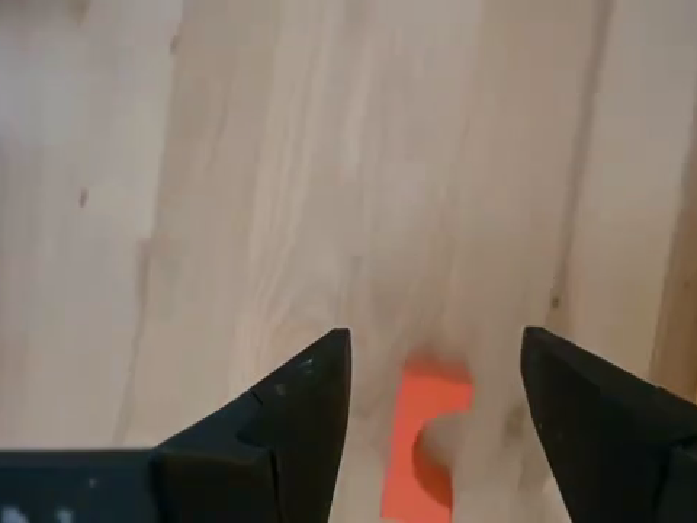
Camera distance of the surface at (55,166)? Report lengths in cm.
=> The surface at (55,166) sits about 24.1 cm away.
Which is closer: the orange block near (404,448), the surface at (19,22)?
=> It looks like the orange block near (404,448) is nearer.
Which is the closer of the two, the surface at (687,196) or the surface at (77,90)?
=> The surface at (687,196), it seems.
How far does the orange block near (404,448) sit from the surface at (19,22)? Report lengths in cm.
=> My estimate is 26.8 cm.
